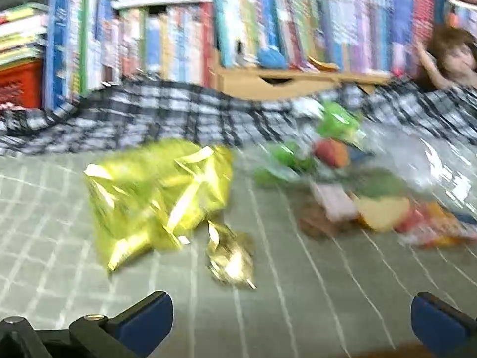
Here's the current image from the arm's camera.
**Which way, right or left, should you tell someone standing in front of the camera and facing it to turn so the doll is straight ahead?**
left

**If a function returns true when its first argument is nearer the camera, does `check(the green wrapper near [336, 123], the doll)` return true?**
yes

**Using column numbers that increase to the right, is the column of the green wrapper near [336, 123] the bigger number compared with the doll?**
no

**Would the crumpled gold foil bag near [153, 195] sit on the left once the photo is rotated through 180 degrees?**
no

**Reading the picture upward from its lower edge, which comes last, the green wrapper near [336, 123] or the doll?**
the doll

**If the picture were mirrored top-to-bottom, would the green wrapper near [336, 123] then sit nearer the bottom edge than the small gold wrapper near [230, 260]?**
yes

